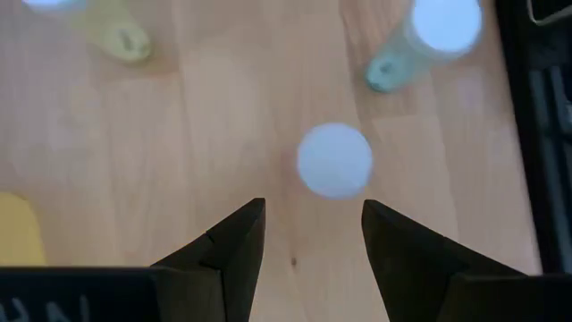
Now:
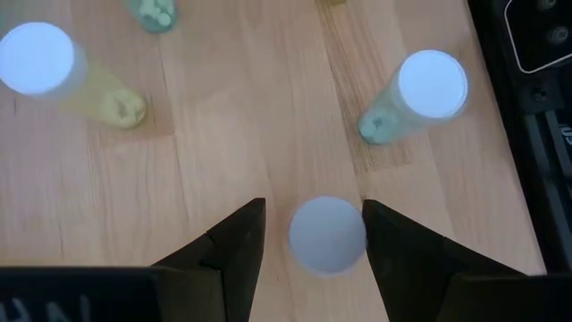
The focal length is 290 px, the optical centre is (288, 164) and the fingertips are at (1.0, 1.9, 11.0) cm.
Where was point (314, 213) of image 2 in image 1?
[325, 142]
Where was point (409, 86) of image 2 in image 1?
[423, 19]
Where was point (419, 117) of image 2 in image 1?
[432, 51]
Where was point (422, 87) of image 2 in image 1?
[436, 21]
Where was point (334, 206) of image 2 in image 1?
[341, 132]
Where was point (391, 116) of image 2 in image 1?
[398, 60]
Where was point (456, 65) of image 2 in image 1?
[471, 0]
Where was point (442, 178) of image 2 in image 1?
[444, 130]
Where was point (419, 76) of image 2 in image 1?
[434, 11]
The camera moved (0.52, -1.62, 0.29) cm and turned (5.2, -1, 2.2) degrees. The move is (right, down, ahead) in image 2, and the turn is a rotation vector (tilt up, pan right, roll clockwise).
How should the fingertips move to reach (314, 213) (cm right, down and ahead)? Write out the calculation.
Same point in image 1: (325, 142)
Lens distortion: small
Without the rotation = (325, 142) rotated by (-5.2, 1, -2.2) degrees = (330, 167)
Shift in y = 167 − 213 = -46 px
Pixels from centre = 167 − 164 = 3 px
Depth = (focal length × move down − pixels from centre × move ahead) / shift = (290 × (-1.62) − 3 × 0.29) / (-46) = (-469.8 − 0.87) / (-46) = -470.67 / (-46) = 10.2 cm
Right of the camera = (x − centre x) × depth / focal length = (314 − 288) × 10.2 / 290 = 0.9 cm
Down from the camera = (y − centre y) × depth / focal length = (213 − 164) × 10.2 / 290 = 1.7 cm
From the fingertips = (right, down, depth) − fingertips = (0.9, 1.7, 10.2) − (1.0, 1.9, 11.0) = (-0.1, -0.2, -0.8) cm
If I closed now, would that point be between the fingertips? yes
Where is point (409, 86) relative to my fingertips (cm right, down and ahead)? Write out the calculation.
Same point in image 1: (423, 19)
Lens distortion: small
Without the rotation = (423, 19) rotated by (-5.2, 1, -2.2) degrees = (419, 45)
Shift in y = 45 − 86 = -41 px
Pixels from centre = 45 − 164 = -119 px
Depth = (focal length × move down − pixels from centre × move ahead) / shift = (290 × (-1.62) − (-119) × 0.29) / (-41) = (-469.8 − (-34.51)) / (-41) = -435.29 / (-41) = 10.6 cm
Right of the camera = (x − centre x) × depth / focal length = (409 − 288) × 10.6 / 290 = 4.4 cm
Down from the camera = (y − centre y) × depth / focal length = (86 − 164) × 10.6 / 290 = -2.9 cm
From the fingertips = (right, down, depth) − fingertips = (4.4, -2.9, 10.6) − (1.0, 1.9, 11.0) = (3.4, -4.8, -0.4) cm
If I closed now, would that point be between the fingertips? no
